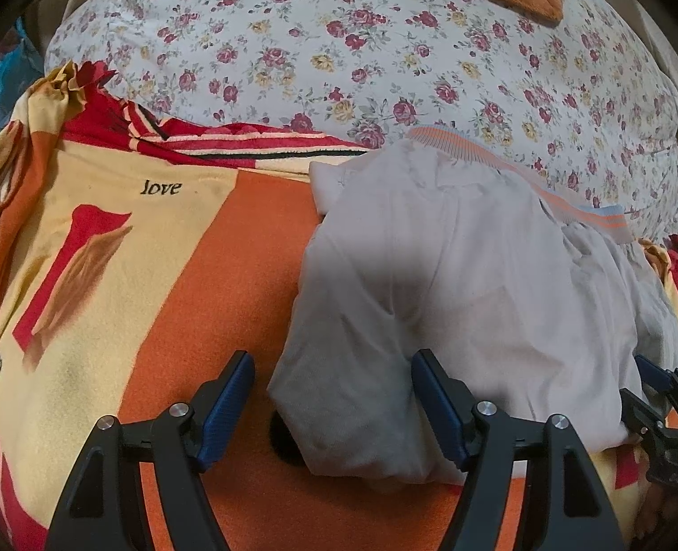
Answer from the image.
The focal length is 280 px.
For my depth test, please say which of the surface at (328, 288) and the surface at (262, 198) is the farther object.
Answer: surface at (262, 198)
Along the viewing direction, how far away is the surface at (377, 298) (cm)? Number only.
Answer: 11.8
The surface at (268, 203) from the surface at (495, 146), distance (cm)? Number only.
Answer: 26.3
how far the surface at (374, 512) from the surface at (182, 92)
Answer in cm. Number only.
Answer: 41.0
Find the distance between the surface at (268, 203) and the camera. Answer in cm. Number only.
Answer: 21.5
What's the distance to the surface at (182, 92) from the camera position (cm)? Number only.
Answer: 23.8
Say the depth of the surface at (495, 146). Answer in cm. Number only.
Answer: 25.9
